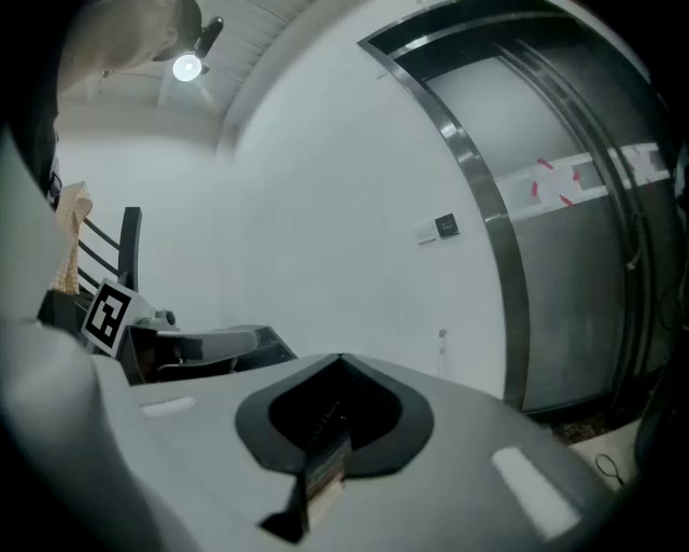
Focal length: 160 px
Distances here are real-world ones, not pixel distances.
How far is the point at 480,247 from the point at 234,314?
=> Looks like 283.9 centimetres.
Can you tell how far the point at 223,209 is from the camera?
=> Maybe 216.9 centimetres.
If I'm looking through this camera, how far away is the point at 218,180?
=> Roughly 212.4 centimetres from the viewpoint.
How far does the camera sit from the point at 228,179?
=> The depth is 221.5 centimetres.
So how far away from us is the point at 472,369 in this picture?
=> Looks like 59.1 centimetres.
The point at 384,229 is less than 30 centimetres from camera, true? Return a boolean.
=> False
